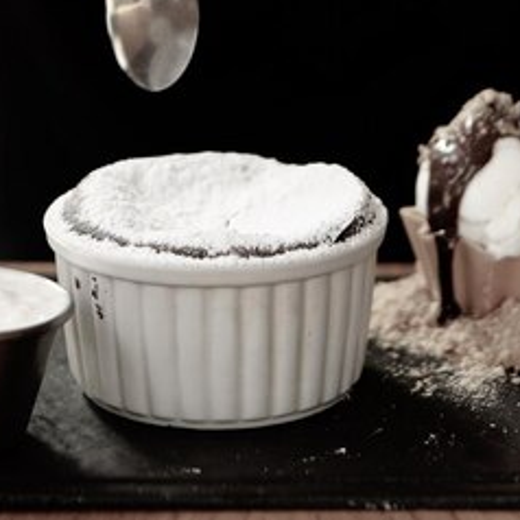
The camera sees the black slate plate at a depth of 655 mm.
